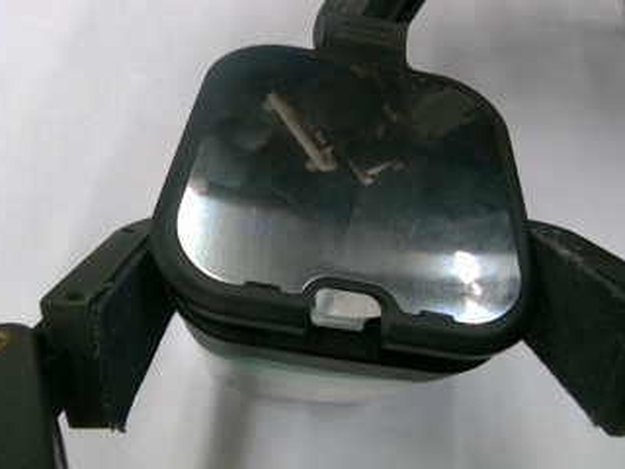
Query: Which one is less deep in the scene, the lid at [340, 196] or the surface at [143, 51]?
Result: lid at [340, 196]
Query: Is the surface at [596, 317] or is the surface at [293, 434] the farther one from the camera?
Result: surface at [293, 434]
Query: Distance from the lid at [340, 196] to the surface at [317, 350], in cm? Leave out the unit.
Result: 2.9
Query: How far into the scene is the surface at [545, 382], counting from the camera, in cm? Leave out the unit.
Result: 17.0
